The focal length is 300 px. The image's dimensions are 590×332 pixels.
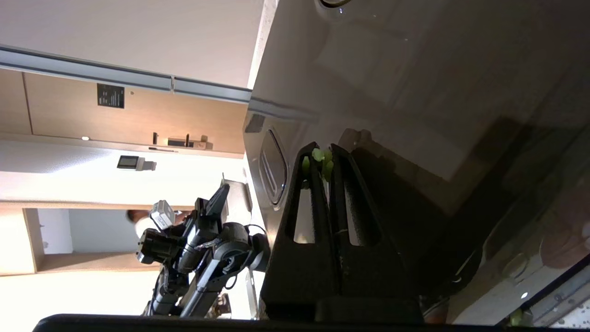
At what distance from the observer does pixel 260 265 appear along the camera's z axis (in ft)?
2.104

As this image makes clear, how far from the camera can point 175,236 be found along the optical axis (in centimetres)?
60.9

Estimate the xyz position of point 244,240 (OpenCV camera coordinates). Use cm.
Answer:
(-10.7, 15.4, 62.9)

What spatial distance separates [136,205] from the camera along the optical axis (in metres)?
2.312

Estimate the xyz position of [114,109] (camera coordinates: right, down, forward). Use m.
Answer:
(-1.337, -0.428, 2.191)

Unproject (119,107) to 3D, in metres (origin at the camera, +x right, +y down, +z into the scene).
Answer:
(-1.302, -0.442, 2.195)

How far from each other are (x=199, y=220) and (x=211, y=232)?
34mm

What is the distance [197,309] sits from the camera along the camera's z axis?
2.060 feet

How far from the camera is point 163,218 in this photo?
573 millimetres

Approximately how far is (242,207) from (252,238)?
0.467 meters

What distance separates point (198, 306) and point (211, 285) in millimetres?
56

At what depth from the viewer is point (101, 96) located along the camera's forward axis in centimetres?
215.2

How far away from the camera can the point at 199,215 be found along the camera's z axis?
1.961 feet

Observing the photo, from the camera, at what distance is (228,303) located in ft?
3.691

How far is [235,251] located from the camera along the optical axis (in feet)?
1.982
